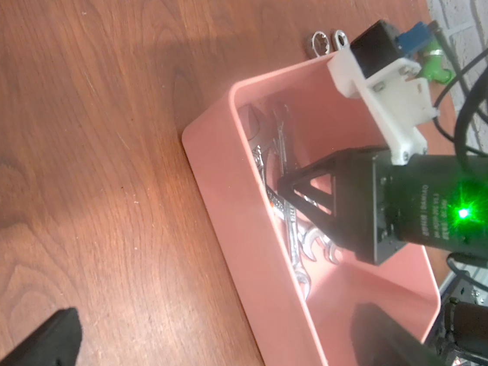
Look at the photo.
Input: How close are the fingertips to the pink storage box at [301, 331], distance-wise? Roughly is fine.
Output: 119 mm
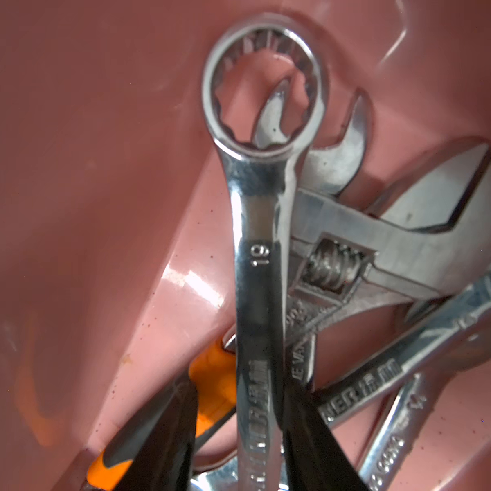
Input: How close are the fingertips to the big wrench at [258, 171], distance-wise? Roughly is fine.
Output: 72 mm
